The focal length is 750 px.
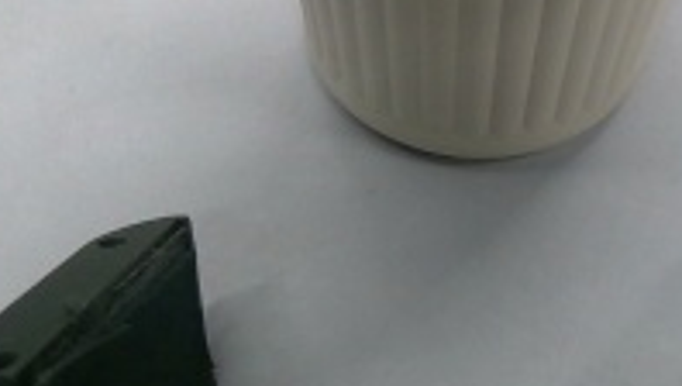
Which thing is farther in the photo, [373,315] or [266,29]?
[266,29]

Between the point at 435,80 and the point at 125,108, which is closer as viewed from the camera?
the point at 435,80

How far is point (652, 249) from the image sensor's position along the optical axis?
10.5 centimetres

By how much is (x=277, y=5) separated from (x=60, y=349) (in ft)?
0.278

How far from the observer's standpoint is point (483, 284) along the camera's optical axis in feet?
0.346

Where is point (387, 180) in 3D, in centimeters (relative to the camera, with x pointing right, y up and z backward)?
(0.7, 0.2, -11.7)

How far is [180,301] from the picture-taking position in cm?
8.7

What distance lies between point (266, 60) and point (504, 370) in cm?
6.6

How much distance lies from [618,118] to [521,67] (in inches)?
1.14

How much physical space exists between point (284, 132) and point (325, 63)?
0.013 meters

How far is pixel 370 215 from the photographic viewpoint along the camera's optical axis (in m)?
0.114

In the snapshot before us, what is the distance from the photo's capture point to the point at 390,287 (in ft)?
0.351

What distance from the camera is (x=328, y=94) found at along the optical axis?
4.98 inches

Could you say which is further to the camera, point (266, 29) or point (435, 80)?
point (266, 29)

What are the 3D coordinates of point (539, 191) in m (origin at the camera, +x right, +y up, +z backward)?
(0.030, 0.000, -0.113)

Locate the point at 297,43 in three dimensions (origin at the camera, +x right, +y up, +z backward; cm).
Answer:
(-0.7, 2.5, -13.3)

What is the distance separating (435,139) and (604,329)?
37 mm

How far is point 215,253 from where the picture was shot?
113mm

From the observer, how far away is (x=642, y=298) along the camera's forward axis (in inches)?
4.00

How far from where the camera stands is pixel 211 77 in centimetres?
13.1

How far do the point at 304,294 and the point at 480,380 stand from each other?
0.028 metres
